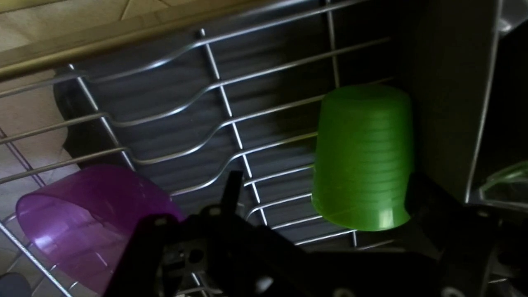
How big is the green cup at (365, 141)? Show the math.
Actual size: about 9.9 cm
Edges: (358, 229), (370, 84)
Size in pixels = sqrt((370 - 358)^2 + (229 - 84)^2) = 145 px
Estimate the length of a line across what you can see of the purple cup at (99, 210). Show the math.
Actual size: about 9.5 cm
Edges: (47, 258), (138, 175)
Size in pixels = sqrt((138 - 47)^2 + (258 - 175)^2) = 123 px
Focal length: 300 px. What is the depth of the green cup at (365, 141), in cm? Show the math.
Distance = focal length * actual size / size in pixels = 300 * 9.9 / 145 = 20.5 cm
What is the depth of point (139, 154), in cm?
24.6
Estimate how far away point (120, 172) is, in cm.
21.4
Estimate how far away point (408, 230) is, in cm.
27.6
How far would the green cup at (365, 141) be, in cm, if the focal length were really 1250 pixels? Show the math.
Distance = focal length * actual size / size in pixels = 1250 * 9.9 / 145 = 85.3 cm
